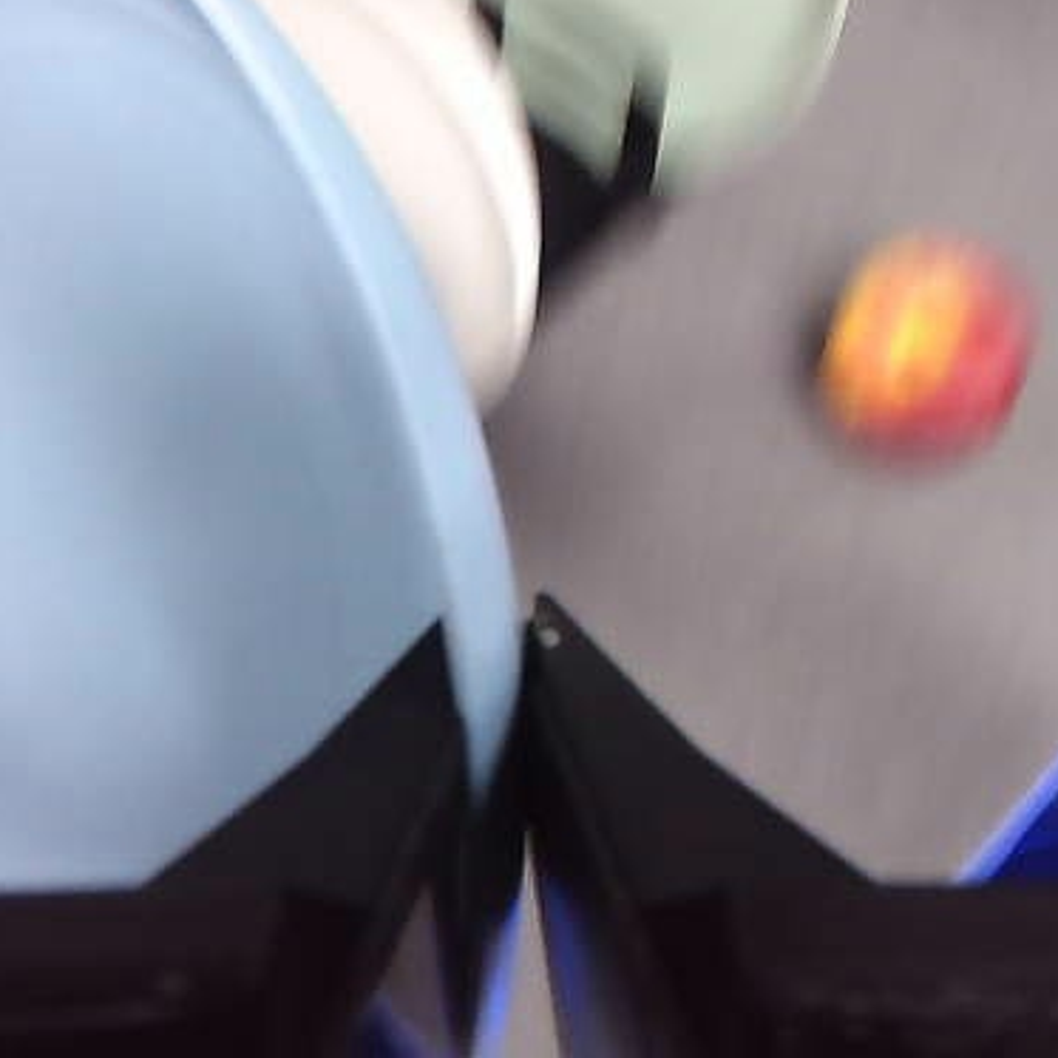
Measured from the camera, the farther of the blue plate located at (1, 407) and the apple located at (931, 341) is the apple.
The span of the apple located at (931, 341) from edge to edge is 7.1 cm.
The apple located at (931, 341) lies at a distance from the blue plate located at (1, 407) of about 35.2 cm.
